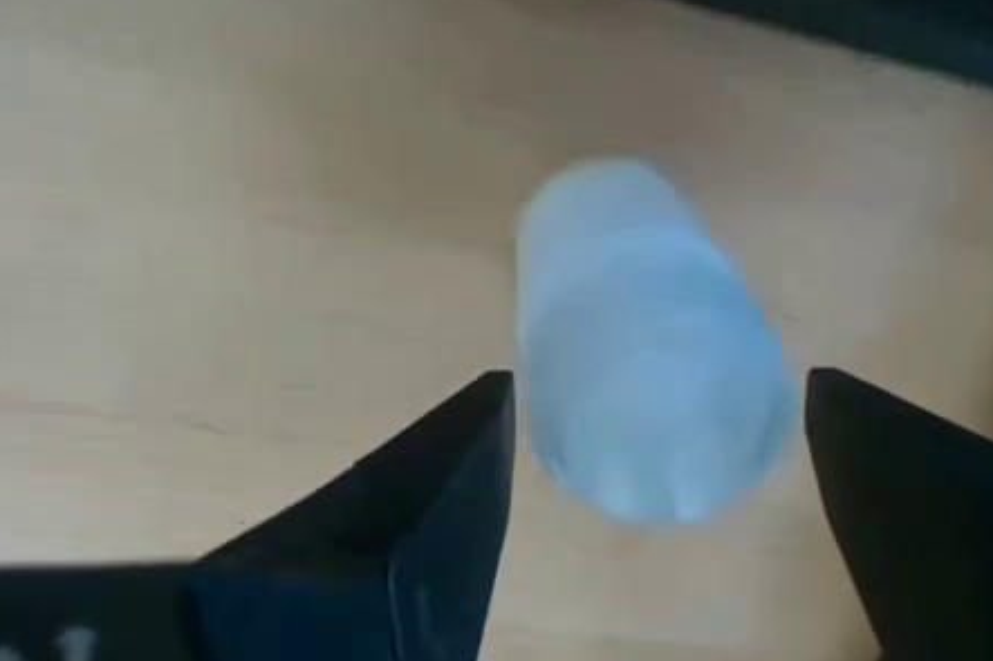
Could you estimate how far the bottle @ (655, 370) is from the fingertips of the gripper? 2.4 centimeters
